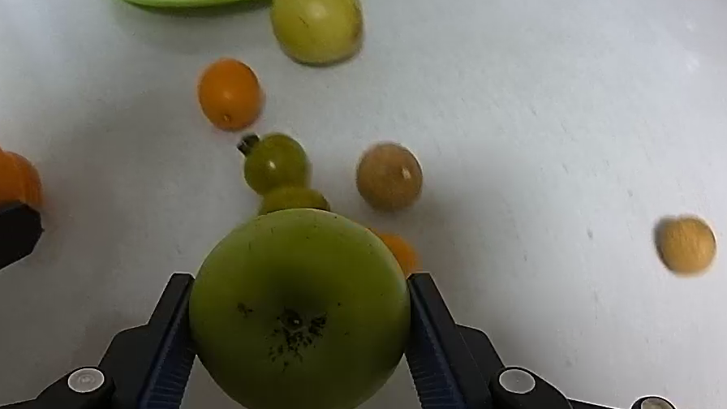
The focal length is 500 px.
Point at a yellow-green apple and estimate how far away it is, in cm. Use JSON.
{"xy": [316, 18], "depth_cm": 25.1}
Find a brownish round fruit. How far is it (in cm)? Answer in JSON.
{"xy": [389, 176], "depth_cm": 20.2}
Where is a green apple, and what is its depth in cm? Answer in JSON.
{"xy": [299, 323], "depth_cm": 9.4}
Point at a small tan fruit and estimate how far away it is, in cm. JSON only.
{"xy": [685, 243], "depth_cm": 16.6}
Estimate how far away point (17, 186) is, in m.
0.146
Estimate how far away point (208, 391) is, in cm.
17.3
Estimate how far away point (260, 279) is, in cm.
9.7
